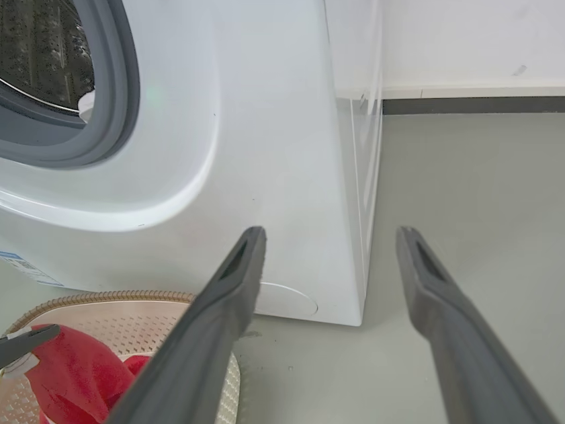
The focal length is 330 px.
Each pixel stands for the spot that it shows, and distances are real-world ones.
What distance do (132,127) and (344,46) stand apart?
0.637 feet

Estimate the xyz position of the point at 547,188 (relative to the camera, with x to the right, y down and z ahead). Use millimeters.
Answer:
(515, -47, 580)

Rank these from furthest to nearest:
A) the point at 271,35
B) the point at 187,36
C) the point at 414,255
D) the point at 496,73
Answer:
1. the point at 496,73
2. the point at 187,36
3. the point at 271,35
4. the point at 414,255

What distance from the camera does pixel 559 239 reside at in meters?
0.506

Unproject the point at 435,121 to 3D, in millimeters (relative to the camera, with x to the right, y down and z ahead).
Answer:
(383, -228, 790)

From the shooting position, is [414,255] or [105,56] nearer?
[414,255]

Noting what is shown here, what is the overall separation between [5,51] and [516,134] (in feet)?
3.200

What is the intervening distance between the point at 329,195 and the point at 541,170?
0.600m

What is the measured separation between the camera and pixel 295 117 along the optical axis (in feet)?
0.733

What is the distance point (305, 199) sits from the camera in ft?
0.931

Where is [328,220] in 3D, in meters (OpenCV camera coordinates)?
(0.041, 0.007, 0.299)

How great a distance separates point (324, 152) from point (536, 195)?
56.5 centimetres

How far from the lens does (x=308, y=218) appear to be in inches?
11.97

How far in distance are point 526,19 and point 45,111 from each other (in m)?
0.841

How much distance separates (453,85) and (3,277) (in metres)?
1.094

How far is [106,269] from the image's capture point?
52.0 cm

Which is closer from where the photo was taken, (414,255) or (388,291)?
(414,255)

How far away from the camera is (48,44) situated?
59.5 cm

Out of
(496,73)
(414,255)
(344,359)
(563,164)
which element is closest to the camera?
(414,255)

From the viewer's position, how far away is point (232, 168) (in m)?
0.277

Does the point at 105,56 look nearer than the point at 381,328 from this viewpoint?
Yes

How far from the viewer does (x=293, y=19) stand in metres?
0.176

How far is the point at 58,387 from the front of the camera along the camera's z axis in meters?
0.342
